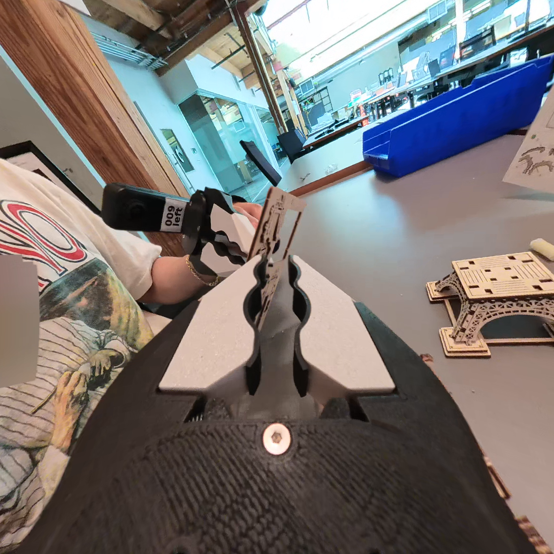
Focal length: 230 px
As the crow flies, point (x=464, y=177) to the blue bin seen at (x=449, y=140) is 5.6 inches.
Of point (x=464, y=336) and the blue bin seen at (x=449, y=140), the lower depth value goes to point (x=464, y=336).
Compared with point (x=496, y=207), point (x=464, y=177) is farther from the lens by 4.2 inches.
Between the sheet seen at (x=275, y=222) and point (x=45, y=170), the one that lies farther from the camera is point (x=45, y=170).
